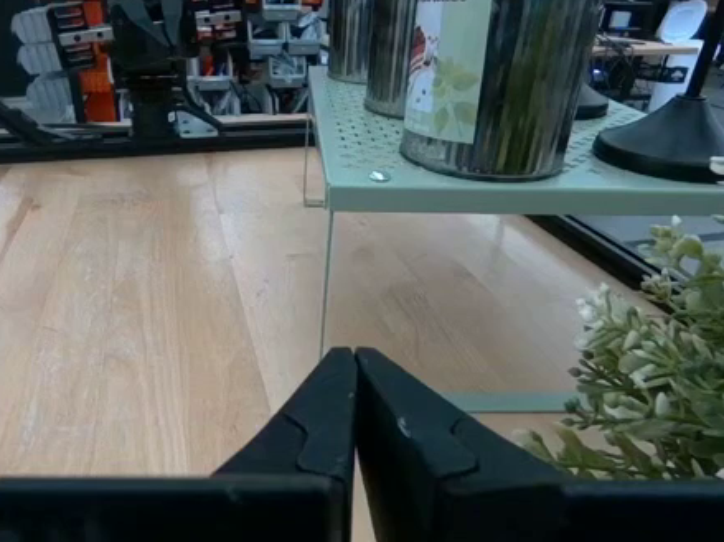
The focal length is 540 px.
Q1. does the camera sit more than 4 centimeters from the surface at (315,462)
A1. Yep

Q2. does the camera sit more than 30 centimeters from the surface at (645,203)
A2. Nope

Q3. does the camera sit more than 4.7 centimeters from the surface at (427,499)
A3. Yep

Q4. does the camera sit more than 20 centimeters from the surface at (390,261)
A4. Yep

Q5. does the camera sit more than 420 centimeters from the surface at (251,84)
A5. Nope

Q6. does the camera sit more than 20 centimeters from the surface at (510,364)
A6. Yep

